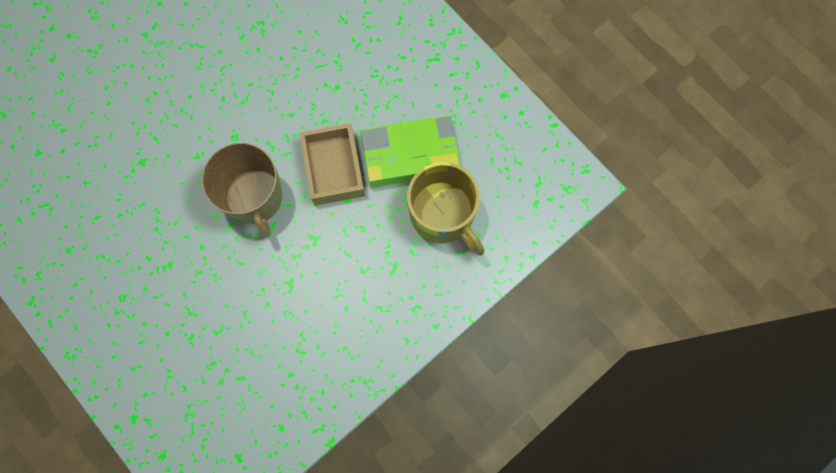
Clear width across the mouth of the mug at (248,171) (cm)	10 cm
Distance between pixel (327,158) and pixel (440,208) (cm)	18 cm
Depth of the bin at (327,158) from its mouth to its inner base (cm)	3 cm
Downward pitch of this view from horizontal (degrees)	78 deg
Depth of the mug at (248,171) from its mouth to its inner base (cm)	9 cm
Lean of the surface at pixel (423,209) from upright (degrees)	90 deg
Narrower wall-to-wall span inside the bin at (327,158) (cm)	6 cm
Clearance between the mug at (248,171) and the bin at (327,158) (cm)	4 cm
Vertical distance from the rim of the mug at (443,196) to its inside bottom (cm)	8 cm
